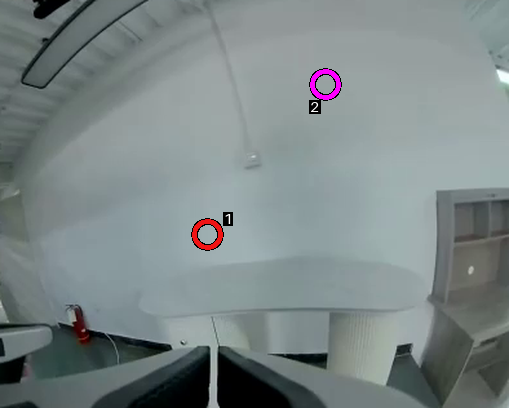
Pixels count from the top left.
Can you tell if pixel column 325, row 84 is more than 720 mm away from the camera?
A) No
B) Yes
B
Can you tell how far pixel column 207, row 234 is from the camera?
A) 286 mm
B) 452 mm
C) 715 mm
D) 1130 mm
D
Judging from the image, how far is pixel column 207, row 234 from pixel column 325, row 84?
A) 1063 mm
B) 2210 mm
A
